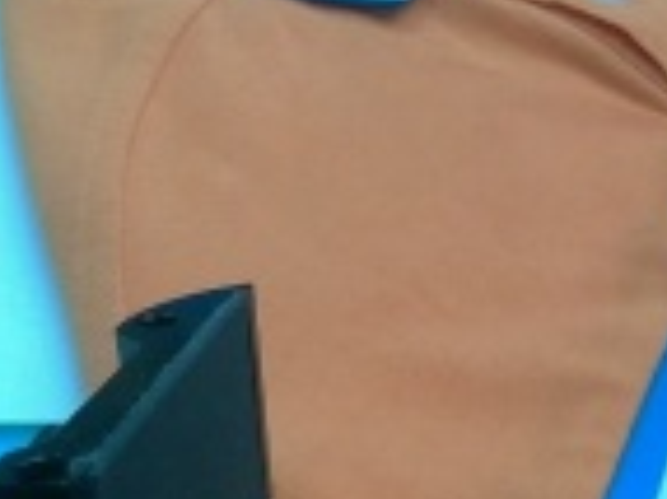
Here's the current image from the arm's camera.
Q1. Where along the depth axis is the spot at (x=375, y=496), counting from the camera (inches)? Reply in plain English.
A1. From the lens, the spot at (x=375, y=496) is about 6.7 in away.

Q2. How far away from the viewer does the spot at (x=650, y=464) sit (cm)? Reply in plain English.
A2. From the lens, the spot at (x=650, y=464) is about 15.9 cm away.

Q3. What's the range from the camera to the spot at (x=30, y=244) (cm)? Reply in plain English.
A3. Along the camera's viewing axis, the spot at (x=30, y=244) is 22.1 cm out.

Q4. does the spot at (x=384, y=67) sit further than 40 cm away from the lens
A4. no

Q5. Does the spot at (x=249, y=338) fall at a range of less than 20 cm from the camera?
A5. yes

